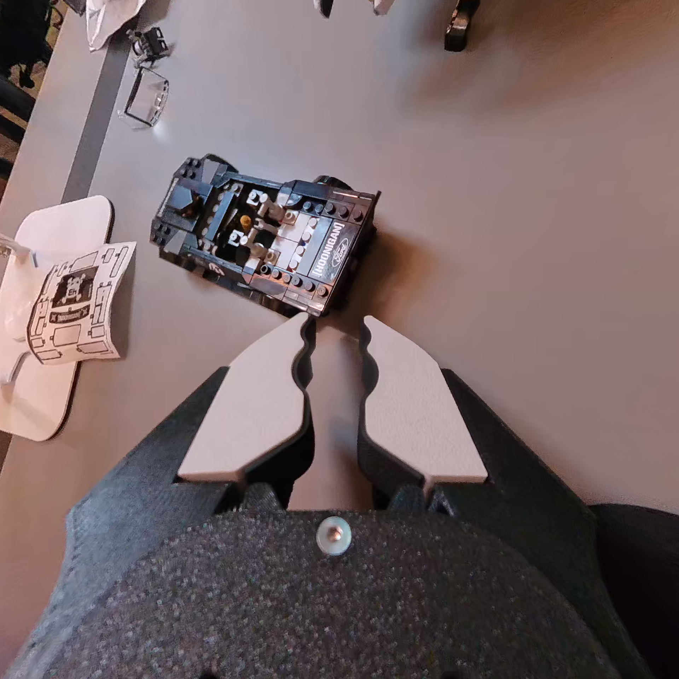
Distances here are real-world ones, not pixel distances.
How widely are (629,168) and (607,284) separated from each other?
0.174ft

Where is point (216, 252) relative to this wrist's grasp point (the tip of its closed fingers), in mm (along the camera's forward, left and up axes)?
(29, 73, 43)

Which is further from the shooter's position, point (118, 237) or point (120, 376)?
point (118, 237)

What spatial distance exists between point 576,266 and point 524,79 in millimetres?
105

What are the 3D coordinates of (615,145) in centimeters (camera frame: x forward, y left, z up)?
(12.7, -12.3, 8.6)

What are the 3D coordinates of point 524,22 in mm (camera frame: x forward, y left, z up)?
(151, -98, 168)

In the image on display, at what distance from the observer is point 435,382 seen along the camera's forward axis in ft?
0.290

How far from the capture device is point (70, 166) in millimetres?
313

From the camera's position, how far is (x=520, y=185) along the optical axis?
0.455 feet

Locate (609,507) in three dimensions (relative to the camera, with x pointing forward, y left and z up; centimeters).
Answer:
(10.5, -10.0, -6.2)

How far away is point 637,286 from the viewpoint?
116 millimetres

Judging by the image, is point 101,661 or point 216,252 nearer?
point 101,661

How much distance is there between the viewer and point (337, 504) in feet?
0.475

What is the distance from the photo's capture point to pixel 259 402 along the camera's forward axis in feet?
0.263

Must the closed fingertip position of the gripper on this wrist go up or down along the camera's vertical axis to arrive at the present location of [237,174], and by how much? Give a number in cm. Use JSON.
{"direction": "up", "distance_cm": 9.1}

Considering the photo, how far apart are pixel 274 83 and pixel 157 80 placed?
0.497 feet

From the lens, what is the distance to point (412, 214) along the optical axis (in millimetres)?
157

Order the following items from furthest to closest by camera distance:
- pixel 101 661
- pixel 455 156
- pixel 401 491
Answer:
pixel 455 156, pixel 401 491, pixel 101 661

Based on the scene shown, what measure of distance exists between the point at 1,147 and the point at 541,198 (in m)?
3.362

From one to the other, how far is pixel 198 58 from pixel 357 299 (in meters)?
0.288

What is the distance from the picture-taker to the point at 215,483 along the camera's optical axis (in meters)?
0.061

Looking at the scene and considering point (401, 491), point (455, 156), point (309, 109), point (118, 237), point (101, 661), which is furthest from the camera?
point (118, 237)

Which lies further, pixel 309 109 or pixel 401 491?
pixel 309 109

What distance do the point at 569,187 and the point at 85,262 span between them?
1.151 ft

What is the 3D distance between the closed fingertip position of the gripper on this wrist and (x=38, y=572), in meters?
0.304

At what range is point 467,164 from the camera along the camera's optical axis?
0.150 metres

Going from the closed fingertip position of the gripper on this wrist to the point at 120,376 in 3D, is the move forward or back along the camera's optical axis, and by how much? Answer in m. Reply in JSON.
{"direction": "forward", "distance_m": 0.079}
